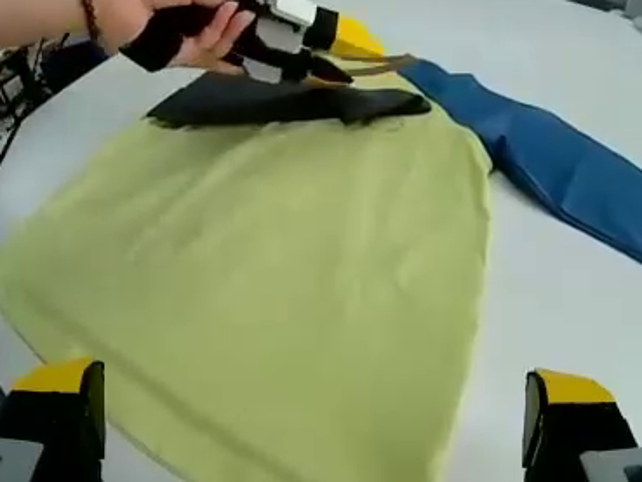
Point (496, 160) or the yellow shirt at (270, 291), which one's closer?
The yellow shirt at (270, 291).
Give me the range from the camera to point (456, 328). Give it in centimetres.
17.1 centimetres.
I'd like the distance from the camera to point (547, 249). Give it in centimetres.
19.5 centimetres.
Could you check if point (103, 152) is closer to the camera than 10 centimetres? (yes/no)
No.
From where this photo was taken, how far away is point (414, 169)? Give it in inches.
9.9 inches.
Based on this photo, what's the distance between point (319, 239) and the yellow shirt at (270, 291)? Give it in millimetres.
45 millimetres.
